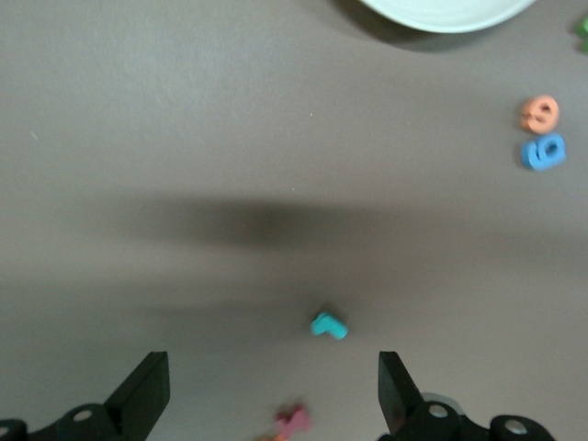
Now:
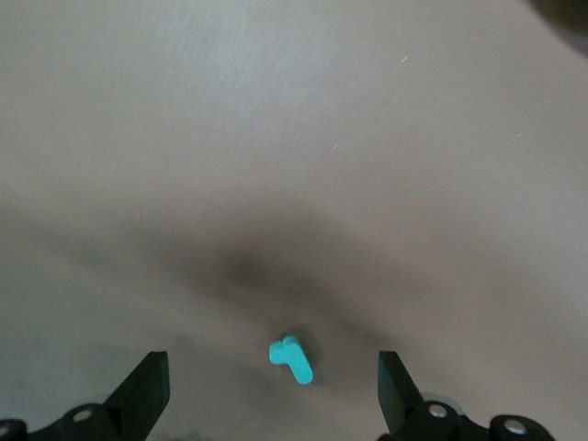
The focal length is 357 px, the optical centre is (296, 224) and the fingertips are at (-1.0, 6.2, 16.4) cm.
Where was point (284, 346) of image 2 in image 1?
[321, 321]
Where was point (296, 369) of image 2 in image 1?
[335, 331]
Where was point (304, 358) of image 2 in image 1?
[339, 323]
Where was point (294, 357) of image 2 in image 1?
[331, 325]
